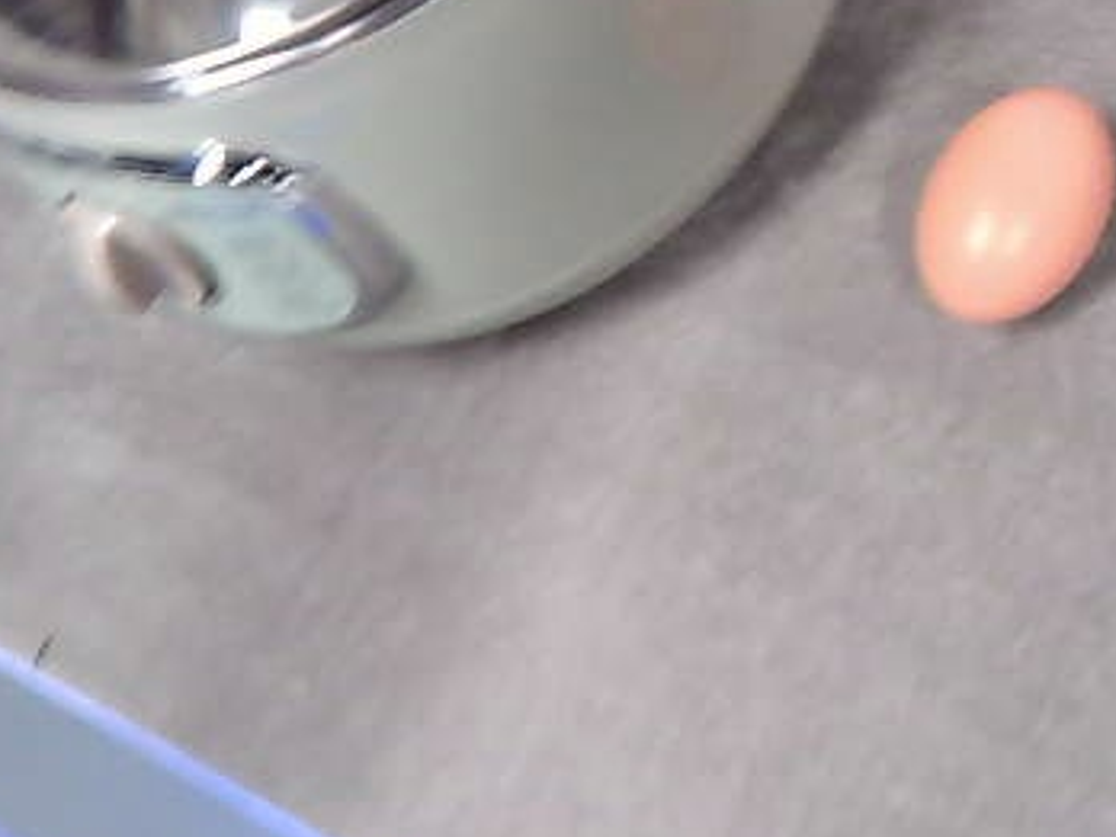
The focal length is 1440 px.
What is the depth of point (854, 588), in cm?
36.2
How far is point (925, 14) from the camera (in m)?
0.40
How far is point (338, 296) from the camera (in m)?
0.36
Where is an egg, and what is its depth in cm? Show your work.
Pixel: (1021, 190)
Opposite edges: (960, 315), (1071, 94)
Apparent size = √((1071 - 960)² + (315 - 94)²) = 247 px
True size ≈ 5.6 cm
Depth = focal length · true size / apparent size = 1440 · 5.6 / 247 = 32.6 cm
